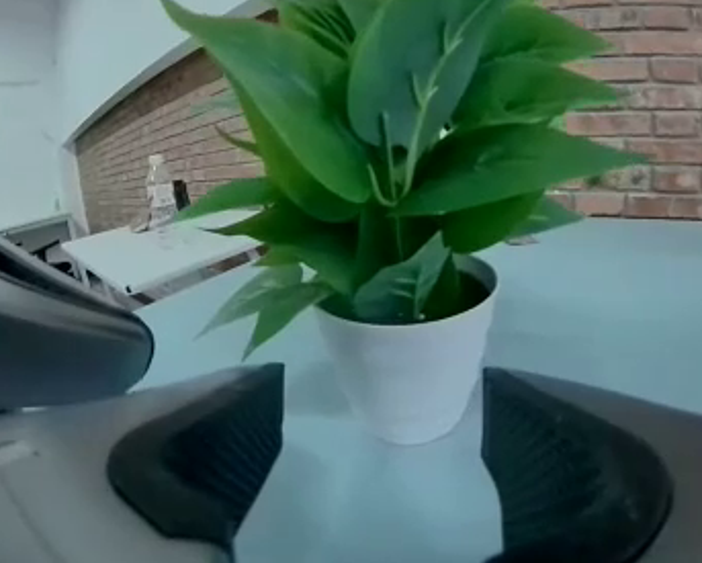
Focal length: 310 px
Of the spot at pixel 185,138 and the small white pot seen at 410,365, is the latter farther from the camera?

No.

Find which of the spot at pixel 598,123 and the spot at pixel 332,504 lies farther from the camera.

The spot at pixel 598,123.

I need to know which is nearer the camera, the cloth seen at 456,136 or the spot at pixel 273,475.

Cloth not found.

